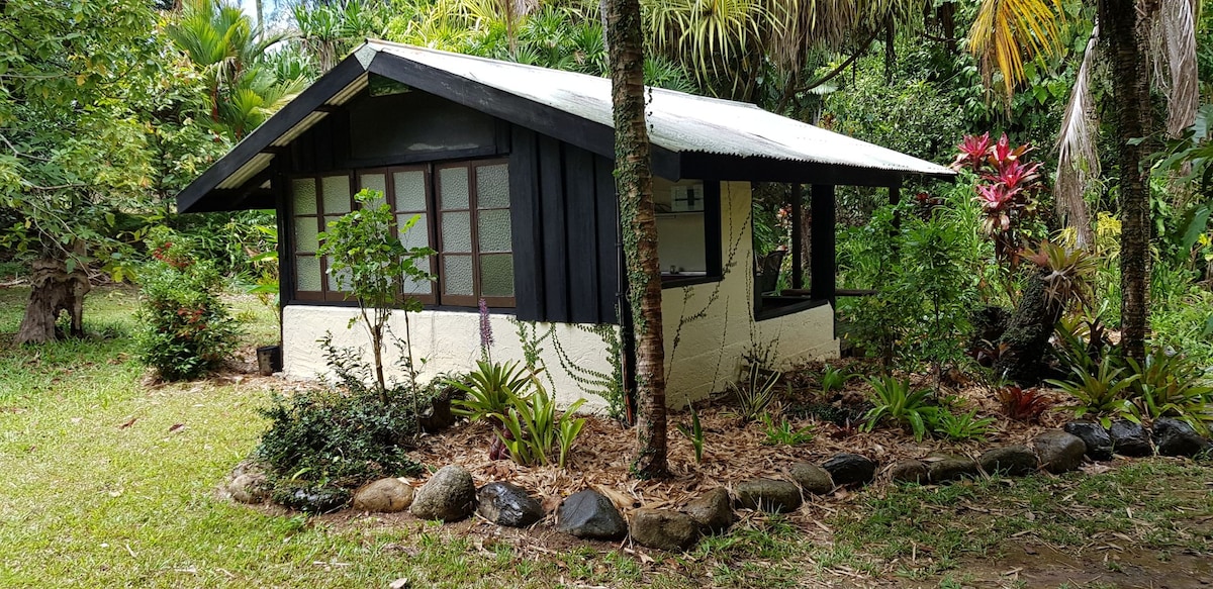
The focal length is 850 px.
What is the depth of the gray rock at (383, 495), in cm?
478.1
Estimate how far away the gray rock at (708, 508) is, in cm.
439.1
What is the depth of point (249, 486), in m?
5.023
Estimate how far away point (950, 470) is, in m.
5.172
